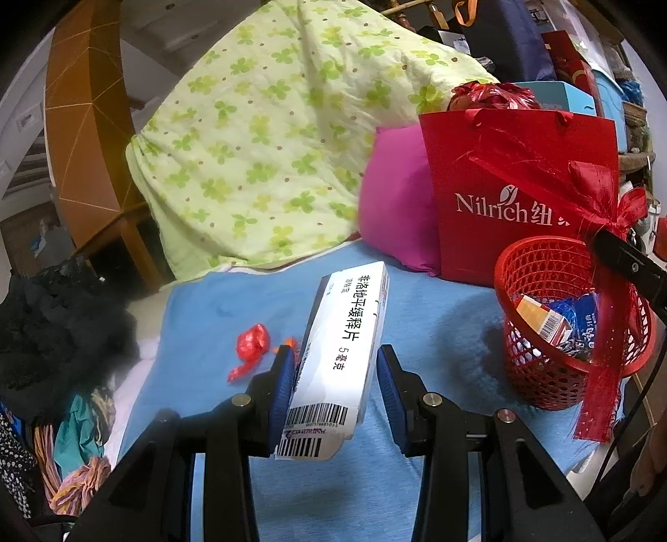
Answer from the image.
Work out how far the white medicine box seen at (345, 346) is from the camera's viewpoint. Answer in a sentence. It's about 108 mm away.
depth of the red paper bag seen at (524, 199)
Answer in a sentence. I'd say 274 mm.
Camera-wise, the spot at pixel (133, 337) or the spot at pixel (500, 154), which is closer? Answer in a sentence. Pretty sure it's the spot at pixel (500, 154).
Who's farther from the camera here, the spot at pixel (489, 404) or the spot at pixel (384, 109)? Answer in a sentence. The spot at pixel (384, 109) is further.
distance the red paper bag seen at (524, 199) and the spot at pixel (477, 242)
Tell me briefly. 125 mm
